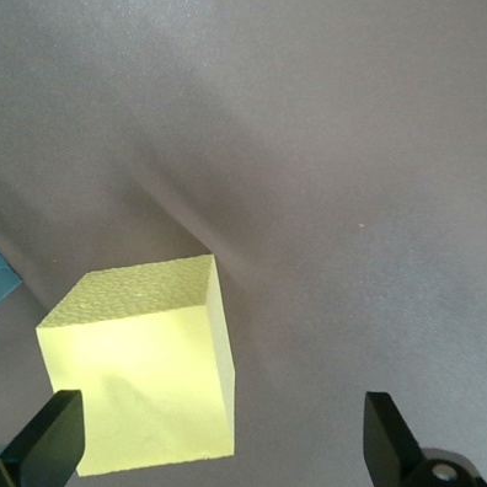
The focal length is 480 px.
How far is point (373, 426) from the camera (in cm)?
13.7
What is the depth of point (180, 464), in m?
0.251
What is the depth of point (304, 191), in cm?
21.3
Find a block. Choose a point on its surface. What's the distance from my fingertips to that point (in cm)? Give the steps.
Where the fingertips would meet: at (223, 419), depth: about 16.4 cm
Block: at (135, 338), depth: about 16.5 cm
Ahead = object depth - fingertip depth = 16.5 - 16.4 = 0.1 cm
Right of the fingertips: about -3.0 cm
Down from the fingertips: about -2.8 cm
Straight-line distance = sqrt(ahead^2 + right^2 + down^2) = sqrt(0.1^2 + (-3.0)^2 + (-2.8)^2) = 4.1 cm
